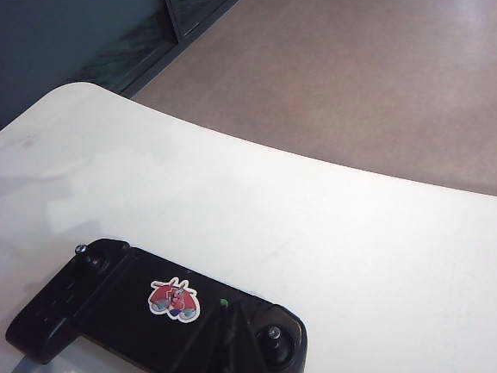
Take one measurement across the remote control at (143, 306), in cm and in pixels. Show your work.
True size ≈ 21.3 cm
Endpoints: (33, 297), (300, 320)
Apparent size = √((300 − 33)² + (320 − 297)²) = 268 px
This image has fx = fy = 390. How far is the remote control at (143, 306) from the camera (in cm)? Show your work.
Distance from the camera = focal length × true size ÷ apparent size = 390 × 21.3 ÷ 268 = 31.0 cm
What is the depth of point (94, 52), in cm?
158.9
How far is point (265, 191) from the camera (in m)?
0.415
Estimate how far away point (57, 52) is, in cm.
144.8
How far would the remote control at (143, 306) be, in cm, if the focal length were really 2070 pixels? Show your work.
Distance from the camera = focal length × true size ÷ apparent size = 2070 × 21.3 ÷ 268 = 164.5 cm
